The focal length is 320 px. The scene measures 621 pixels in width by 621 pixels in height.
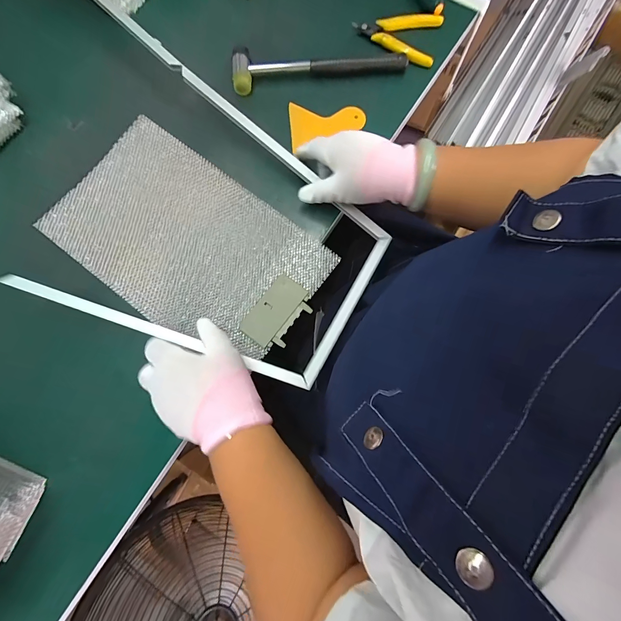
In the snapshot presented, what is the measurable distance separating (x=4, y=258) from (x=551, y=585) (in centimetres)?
64.0

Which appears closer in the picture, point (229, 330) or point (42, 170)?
point (229, 330)

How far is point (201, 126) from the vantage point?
479mm

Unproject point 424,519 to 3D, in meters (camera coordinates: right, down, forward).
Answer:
(0.056, 0.103, 0.157)

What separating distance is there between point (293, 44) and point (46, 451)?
25.72 inches

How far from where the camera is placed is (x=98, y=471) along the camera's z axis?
0.392 meters

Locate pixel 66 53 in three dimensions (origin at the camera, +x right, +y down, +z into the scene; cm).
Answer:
(-34.3, -36.1, 44.9)

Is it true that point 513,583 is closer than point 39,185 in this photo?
Yes

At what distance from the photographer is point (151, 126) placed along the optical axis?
42.6 centimetres

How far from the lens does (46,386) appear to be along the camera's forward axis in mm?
412

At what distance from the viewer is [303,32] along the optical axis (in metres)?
0.489

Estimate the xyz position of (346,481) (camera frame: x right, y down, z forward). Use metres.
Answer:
(0.023, 0.109, 0.204)

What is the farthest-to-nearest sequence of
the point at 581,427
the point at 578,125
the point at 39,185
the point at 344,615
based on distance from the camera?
the point at 578,125, the point at 39,185, the point at 344,615, the point at 581,427

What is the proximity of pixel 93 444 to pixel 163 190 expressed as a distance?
1.105 feet

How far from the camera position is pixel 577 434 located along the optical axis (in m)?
0.149

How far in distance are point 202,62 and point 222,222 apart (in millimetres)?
314

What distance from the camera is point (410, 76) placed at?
1.465 feet

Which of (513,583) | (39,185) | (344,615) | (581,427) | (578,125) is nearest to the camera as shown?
(513,583)

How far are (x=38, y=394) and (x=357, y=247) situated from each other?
0.472 metres

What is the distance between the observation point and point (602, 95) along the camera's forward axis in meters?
0.737

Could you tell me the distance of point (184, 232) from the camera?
0.405m

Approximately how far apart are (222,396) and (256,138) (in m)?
0.310

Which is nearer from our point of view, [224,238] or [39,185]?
[224,238]
